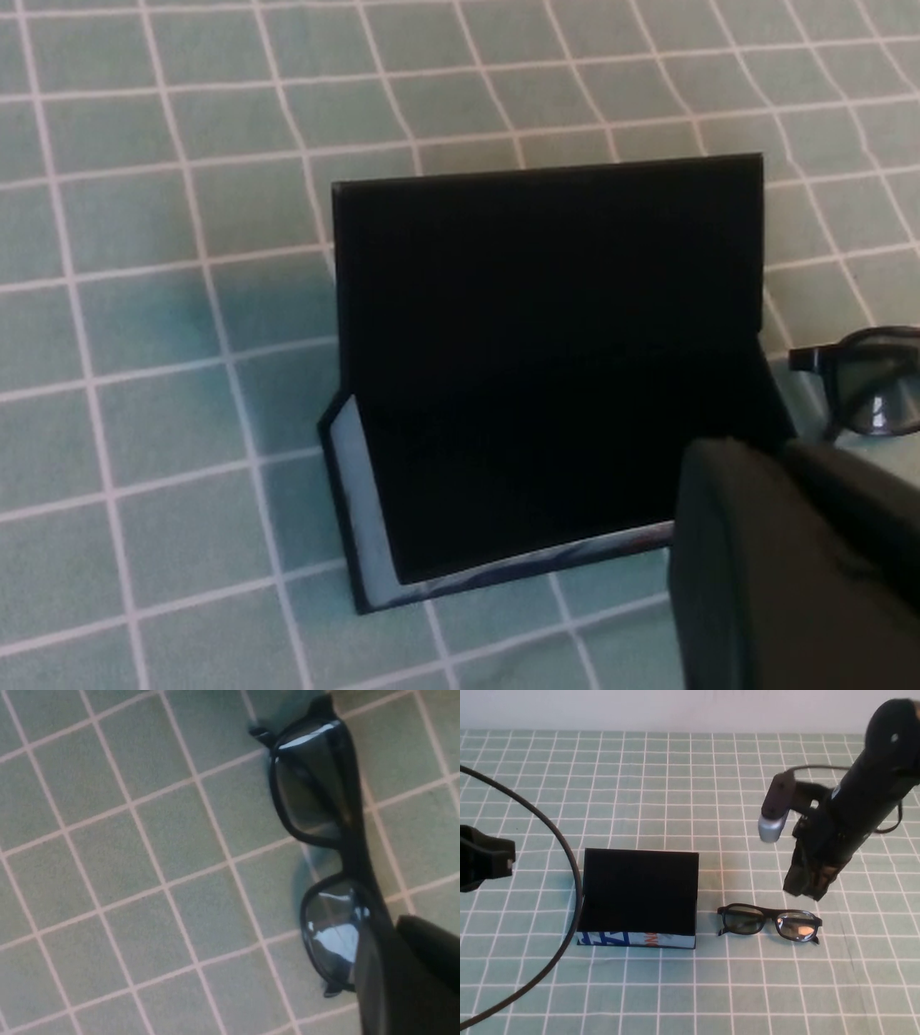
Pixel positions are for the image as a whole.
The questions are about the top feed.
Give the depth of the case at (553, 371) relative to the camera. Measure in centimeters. Depth: 34.6 cm.
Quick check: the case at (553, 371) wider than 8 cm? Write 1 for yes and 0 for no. 1
